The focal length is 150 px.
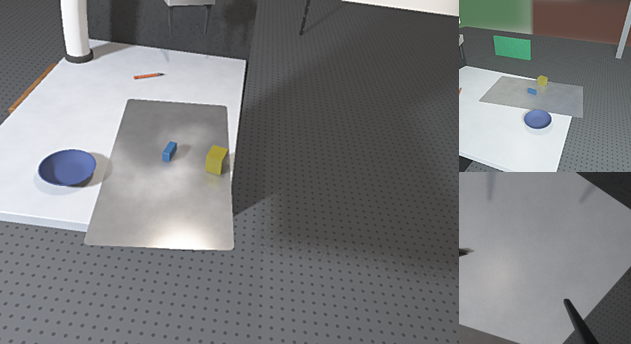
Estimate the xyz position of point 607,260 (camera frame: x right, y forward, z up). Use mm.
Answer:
(104, 282, -5)

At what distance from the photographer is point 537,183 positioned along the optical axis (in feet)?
0.73

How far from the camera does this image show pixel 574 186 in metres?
0.23

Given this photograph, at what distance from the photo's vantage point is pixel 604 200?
24.6 cm

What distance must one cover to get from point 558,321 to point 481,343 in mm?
171

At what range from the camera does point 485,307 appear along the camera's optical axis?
0.28 metres

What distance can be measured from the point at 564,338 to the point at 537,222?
9.85 inches

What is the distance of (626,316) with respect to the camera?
1.51 metres

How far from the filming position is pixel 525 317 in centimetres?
30.0

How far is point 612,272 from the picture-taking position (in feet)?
0.96

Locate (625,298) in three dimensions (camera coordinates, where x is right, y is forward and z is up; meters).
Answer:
(0.674, 1.441, -0.349)

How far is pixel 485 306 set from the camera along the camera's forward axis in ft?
0.92

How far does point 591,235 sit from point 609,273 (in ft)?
0.26

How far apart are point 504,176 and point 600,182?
5.16 inches

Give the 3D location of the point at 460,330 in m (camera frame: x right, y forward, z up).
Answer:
(-0.174, 0.290, -0.150)

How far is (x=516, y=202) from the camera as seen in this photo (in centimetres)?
22.6
